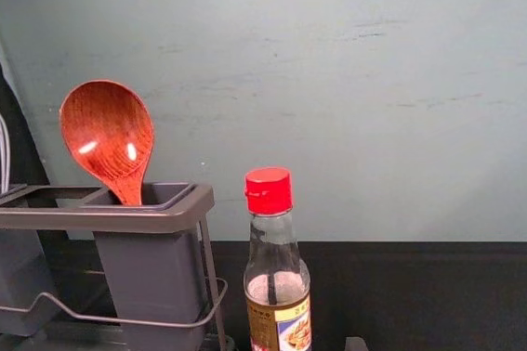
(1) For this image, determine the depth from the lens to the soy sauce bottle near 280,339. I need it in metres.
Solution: 0.260
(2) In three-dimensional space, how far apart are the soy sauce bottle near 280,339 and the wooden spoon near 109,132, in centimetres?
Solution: 19.1
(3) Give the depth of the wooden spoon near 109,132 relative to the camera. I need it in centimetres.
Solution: 25.9
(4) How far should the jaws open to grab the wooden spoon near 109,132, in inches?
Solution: 2.7
